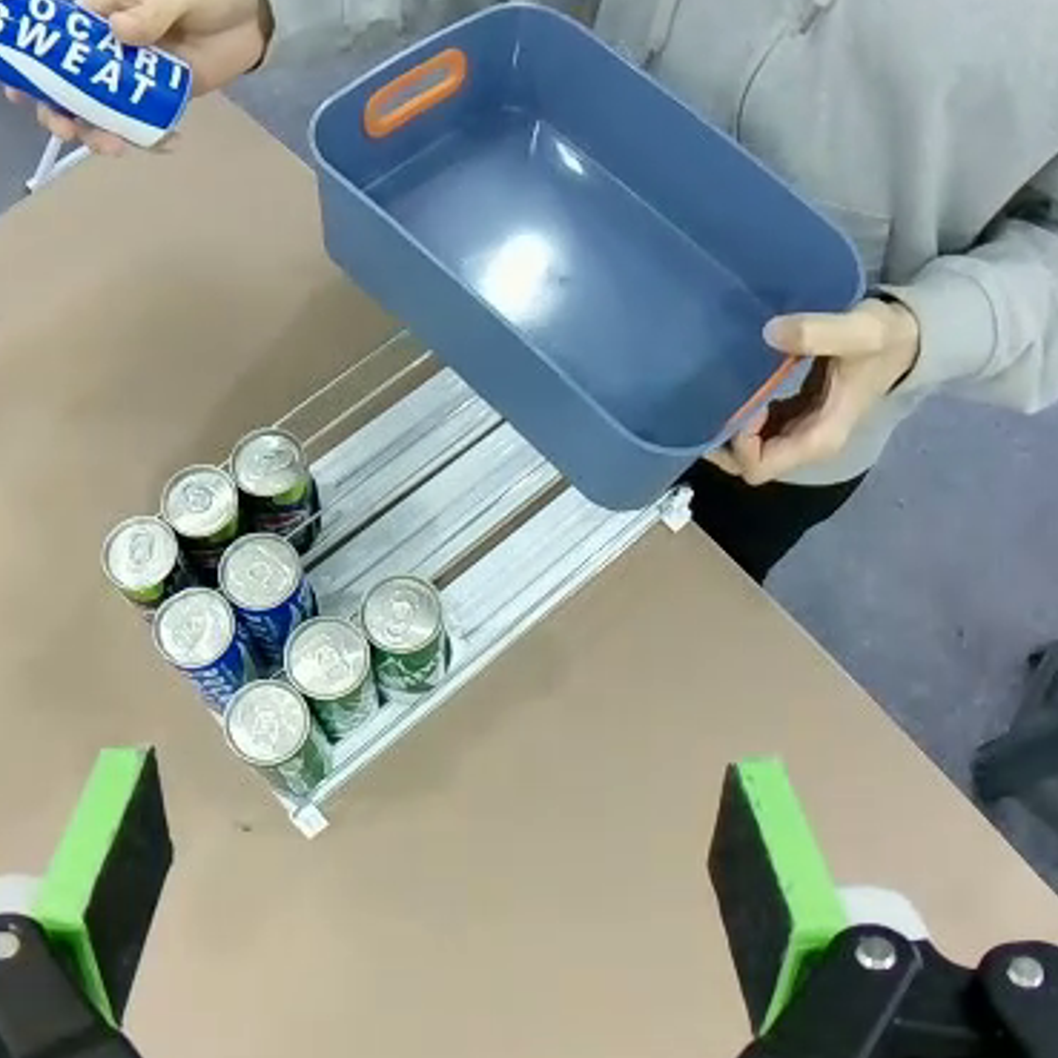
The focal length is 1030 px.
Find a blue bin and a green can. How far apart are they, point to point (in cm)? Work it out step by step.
Blue bin: pixel (572, 236), depth ≈ 66.3 cm
Green can: pixel (405, 620), depth ≈ 61.9 cm
Gap across the image ≈ 26.9 cm
Depth gap = 66.3 − 61.9 = 4.4 cm
Straight-line distance = √(gap across the image² + depth gap²) = √(26.9² + 4.4²) = 27.3 cm
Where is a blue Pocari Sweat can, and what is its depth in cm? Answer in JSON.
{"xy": [4, 27], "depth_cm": 41.7}
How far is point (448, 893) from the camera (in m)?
0.681
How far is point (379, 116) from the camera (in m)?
0.610
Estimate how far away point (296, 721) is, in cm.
59.4
